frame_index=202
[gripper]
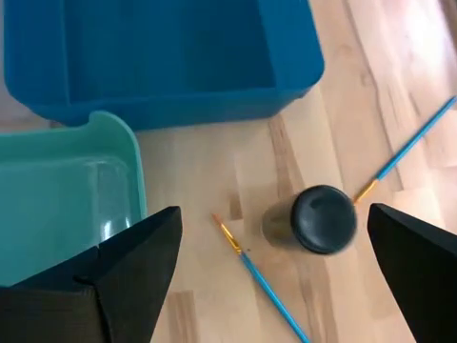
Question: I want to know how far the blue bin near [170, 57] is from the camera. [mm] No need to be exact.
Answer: 260 millimetres or so.

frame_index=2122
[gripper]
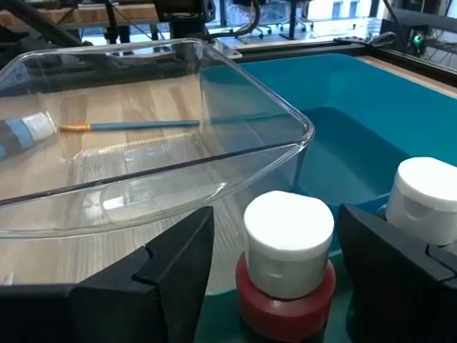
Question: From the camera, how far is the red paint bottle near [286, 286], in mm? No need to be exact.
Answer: Roughly 86 millimetres from the viewpoint.

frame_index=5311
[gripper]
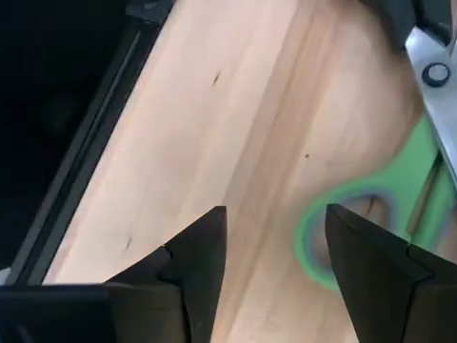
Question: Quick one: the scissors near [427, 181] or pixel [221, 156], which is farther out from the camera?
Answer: Pixel [221, 156] is the farther one.

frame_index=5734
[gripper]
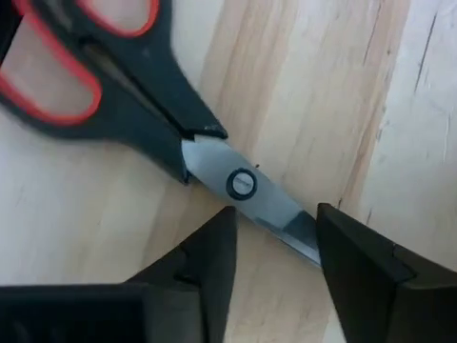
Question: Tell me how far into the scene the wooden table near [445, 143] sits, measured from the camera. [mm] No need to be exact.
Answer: That's 112 millimetres.

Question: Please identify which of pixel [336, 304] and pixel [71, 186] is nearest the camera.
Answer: That would be pixel [336, 304].

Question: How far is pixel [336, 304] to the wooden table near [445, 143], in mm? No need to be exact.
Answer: My estimate is 76 millimetres.

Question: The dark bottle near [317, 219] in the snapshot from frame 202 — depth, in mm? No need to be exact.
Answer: Maybe 143 millimetres.

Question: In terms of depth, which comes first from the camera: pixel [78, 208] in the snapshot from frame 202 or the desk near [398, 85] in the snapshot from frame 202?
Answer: pixel [78, 208] in the snapshot from frame 202

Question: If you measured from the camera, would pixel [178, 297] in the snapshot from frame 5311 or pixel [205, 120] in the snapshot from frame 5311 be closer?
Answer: It's pixel [178, 297] in the snapshot from frame 5311.

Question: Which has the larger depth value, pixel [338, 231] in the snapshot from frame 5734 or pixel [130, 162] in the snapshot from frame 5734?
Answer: Probably pixel [130, 162] in the snapshot from frame 5734.

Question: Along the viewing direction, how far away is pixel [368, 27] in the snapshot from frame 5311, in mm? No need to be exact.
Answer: Roughly 142 millimetres from the viewpoint.

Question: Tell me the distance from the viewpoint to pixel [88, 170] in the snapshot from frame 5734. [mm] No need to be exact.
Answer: Approximately 108 millimetres.

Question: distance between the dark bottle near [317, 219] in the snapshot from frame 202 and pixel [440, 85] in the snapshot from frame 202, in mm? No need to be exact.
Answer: I get 247 millimetres.

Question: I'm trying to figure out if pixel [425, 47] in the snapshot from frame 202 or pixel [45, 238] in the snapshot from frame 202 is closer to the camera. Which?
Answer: Pixel [45, 238] in the snapshot from frame 202 is nearer the lens.

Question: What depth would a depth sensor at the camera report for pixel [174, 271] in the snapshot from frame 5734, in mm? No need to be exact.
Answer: 64 millimetres.

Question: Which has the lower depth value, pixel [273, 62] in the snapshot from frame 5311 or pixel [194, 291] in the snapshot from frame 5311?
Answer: Pixel [194, 291] in the snapshot from frame 5311 is nearer the lens.

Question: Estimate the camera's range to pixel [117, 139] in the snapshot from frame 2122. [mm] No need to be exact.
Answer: Pixel [117, 139] in the snapshot from frame 2122 sits about 352 millimetres away.

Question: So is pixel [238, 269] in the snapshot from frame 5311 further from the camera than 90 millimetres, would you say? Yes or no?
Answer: yes

